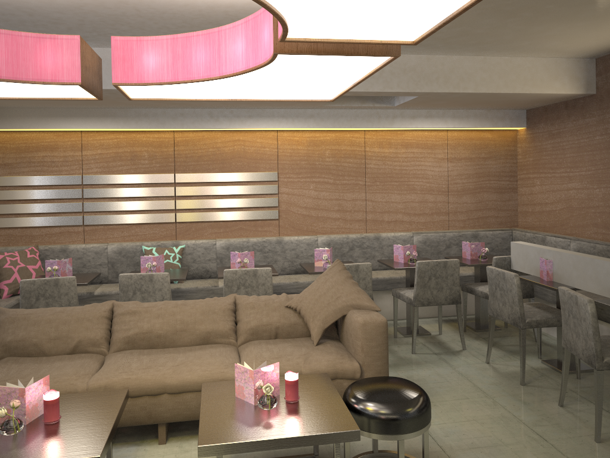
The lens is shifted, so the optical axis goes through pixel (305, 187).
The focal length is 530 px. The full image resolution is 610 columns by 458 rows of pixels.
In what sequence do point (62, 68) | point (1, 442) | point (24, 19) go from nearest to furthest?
point (1, 442)
point (62, 68)
point (24, 19)

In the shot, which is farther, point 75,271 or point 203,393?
point 75,271

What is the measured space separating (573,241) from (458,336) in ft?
4.60

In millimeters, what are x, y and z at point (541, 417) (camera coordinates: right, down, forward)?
(1414, 1370, 3146)

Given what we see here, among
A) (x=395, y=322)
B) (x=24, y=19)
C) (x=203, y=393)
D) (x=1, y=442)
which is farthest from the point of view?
(x=395, y=322)

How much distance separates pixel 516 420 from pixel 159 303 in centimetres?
230

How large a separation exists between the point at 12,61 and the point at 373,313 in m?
2.32

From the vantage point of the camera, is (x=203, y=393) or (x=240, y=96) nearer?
(x=203, y=393)

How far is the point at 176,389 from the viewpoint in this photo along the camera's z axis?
286cm

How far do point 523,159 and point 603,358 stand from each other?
345 centimetres

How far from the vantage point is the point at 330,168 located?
18.8ft

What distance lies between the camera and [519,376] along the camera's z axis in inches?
150

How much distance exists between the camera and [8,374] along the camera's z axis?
292 cm

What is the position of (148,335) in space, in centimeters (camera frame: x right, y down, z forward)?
(-97, 92, 328)

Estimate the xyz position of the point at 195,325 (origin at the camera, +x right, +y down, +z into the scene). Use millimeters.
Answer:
(-696, 880, 3354)

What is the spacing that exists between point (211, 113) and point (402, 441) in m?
3.78

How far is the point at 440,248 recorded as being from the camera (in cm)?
575

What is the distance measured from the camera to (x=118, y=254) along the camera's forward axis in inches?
204

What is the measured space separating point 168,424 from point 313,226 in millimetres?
2945

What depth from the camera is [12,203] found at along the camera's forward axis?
17.0 feet

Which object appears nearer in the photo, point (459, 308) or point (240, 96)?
point (240, 96)

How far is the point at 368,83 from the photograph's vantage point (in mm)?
4452

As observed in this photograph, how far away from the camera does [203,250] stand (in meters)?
5.33
